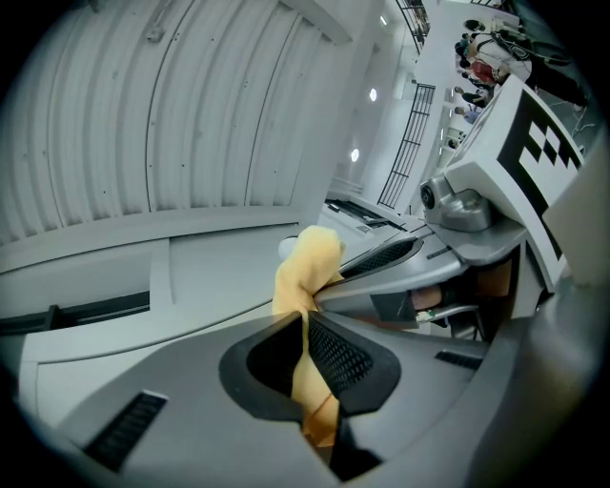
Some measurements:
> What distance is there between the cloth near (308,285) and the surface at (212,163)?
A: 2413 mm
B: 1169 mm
B
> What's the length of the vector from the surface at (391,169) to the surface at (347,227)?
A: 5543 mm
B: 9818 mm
A
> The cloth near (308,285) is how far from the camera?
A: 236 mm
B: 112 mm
B
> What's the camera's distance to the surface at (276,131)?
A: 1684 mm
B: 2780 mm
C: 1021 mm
C
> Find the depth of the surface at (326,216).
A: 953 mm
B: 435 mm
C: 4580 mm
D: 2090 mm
D
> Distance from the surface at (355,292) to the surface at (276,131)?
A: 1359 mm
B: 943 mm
A
